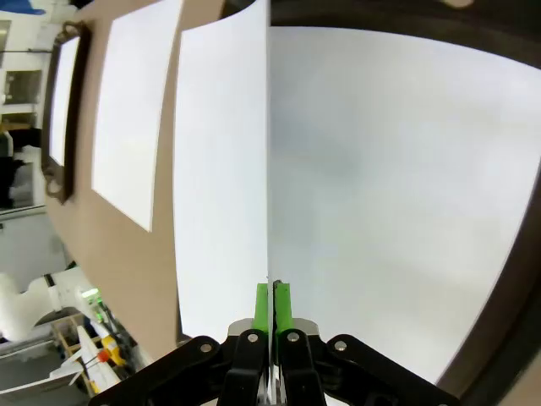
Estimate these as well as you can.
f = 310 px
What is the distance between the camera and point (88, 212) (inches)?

Close to 20.0 inches.

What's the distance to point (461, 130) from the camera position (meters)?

Depth: 0.146 meters.

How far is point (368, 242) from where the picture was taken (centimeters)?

Roughly 19.2 centimeters from the viewpoint.

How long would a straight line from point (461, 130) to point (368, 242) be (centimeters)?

Close to 9.3 centimeters.

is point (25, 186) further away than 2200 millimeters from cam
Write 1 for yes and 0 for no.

1

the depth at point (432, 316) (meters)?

The camera is 0.170 meters from point (432, 316).

